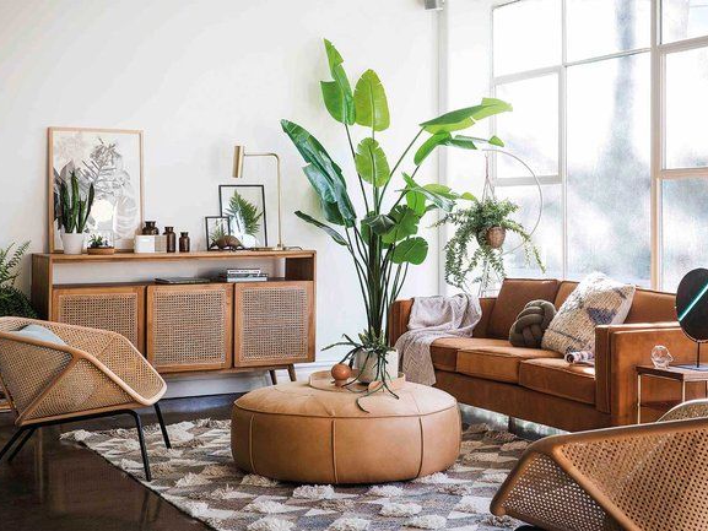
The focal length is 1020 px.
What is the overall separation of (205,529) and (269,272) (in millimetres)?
3631

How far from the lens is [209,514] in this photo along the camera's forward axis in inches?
157

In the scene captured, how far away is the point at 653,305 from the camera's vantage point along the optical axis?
17.7 ft

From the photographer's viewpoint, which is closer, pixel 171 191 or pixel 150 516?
pixel 150 516

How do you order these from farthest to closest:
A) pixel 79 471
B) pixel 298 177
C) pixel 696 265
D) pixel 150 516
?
pixel 298 177, pixel 696 265, pixel 79 471, pixel 150 516

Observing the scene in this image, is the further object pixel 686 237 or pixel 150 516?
pixel 686 237

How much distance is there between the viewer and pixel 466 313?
672 cm

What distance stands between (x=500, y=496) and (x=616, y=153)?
4.58 meters

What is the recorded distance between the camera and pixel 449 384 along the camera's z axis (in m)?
6.07

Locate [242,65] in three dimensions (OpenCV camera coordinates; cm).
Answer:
(-79, -142, 723)

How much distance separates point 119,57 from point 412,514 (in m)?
4.11

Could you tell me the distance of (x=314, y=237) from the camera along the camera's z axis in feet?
24.7

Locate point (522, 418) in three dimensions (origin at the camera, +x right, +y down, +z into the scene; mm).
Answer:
(896, 817, 5415)

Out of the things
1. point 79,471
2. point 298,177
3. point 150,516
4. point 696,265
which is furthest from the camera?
point 298,177

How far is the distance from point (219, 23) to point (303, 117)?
889mm

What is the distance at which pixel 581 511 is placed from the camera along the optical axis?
8.64ft

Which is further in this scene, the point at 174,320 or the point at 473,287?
the point at 473,287

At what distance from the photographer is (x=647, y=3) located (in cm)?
654

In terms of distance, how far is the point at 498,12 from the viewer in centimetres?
794

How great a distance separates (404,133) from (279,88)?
42.6 inches

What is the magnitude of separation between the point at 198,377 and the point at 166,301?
2.27 ft

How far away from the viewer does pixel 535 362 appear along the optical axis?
533cm

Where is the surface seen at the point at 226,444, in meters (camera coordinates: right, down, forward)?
(-0.67, 0.94, 5.33)
